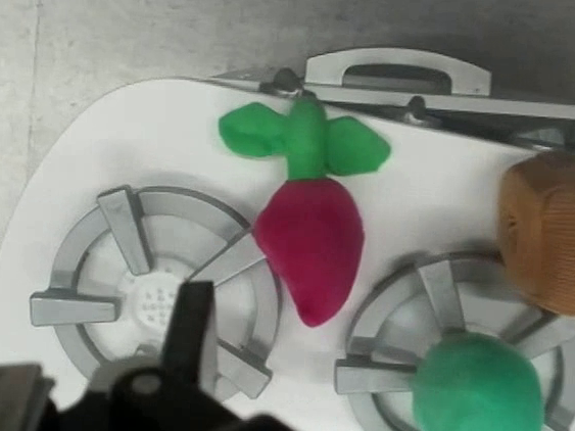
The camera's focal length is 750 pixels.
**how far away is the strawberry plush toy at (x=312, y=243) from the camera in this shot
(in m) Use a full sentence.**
From the viewpoint of this photo, the strawberry plush toy at (x=312, y=243) is 0.370 metres away.

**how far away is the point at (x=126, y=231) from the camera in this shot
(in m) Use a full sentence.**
From the viewpoint of this photo, the point at (x=126, y=231) is 0.401 metres away.

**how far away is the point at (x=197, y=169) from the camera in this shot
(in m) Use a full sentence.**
From the viewpoint of this photo, the point at (x=197, y=169) is 0.413 metres away.

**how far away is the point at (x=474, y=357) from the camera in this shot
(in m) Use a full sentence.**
From the viewpoint of this photo, the point at (x=474, y=357) is 0.356 metres away.

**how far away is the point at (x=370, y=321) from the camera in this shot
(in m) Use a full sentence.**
From the viewpoint of this photo, the point at (x=370, y=321) is 0.409 metres away.

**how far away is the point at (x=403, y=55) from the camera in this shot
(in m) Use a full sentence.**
From the viewpoint of this photo, the point at (x=403, y=55) is 0.516 metres away.

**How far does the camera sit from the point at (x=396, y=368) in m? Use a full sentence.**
The distance between the camera and the point at (x=396, y=368) comes out to 0.407 metres.

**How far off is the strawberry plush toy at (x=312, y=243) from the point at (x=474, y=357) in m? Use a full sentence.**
The estimated distance from the strawberry plush toy at (x=312, y=243) to the point at (x=474, y=357) is 0.095 metres.

